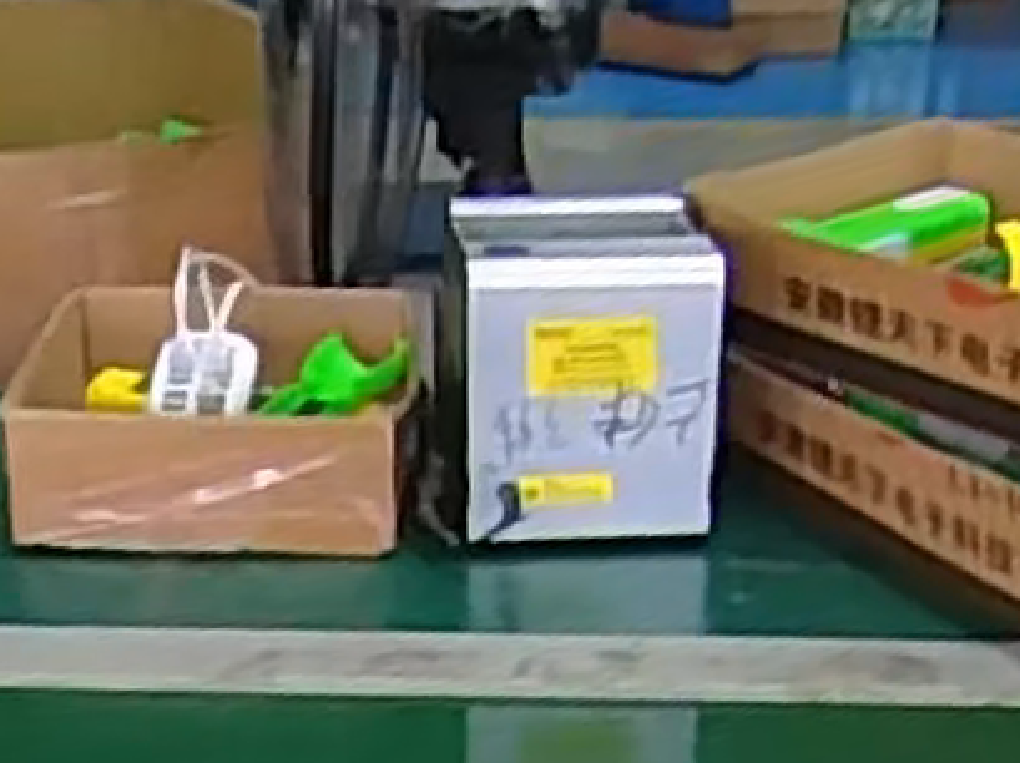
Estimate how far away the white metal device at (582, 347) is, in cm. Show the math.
Edges: (582, 195), (582, 541)
Actual size: about 17.4 cm
Apparent size = 541 - 195 = 346 px
Focal length: about 1990 px
Depth = focal length * actual size / apparent size = 1990 * 17.4 / 346 = 100.1 cm
